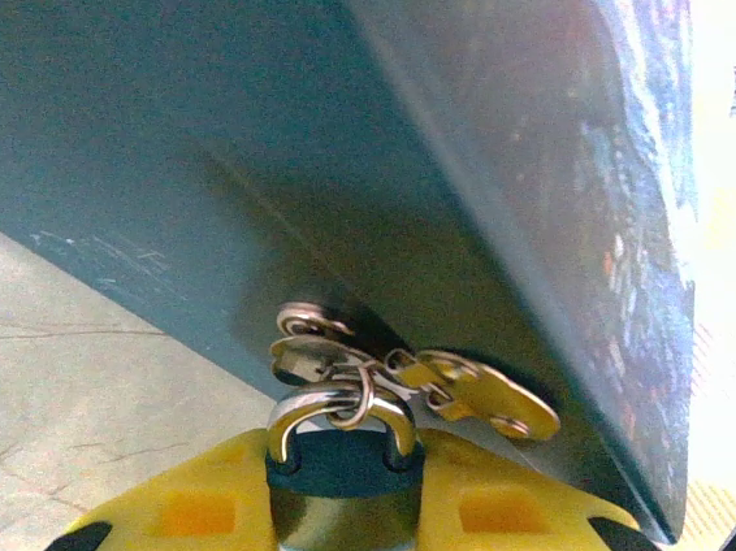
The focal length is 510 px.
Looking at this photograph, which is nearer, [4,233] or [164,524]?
[164,524]

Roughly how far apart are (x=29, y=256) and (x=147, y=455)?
2.07 inches

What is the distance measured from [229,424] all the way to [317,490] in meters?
0.063

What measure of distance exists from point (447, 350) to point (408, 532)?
2.3 cm

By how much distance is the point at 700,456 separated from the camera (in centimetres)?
58.1

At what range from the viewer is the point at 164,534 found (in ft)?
0.201

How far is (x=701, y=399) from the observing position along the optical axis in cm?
59.7

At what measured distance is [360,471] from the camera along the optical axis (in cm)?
8.0

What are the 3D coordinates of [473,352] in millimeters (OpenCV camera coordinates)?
(14, 10, 67)

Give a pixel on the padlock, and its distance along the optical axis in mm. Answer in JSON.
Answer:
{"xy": [343, 485], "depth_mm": 78}

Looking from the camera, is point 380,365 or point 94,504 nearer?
point 380,365

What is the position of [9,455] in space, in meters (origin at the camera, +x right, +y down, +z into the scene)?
(-0.069, 0.035, 0.094)

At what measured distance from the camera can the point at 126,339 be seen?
0.357ft

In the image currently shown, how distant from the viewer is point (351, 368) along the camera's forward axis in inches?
3.11

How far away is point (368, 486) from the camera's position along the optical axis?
0.078 m

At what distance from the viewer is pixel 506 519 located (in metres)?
0.071

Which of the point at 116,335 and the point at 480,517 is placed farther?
the point at 116,335

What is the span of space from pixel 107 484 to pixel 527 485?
90 mm
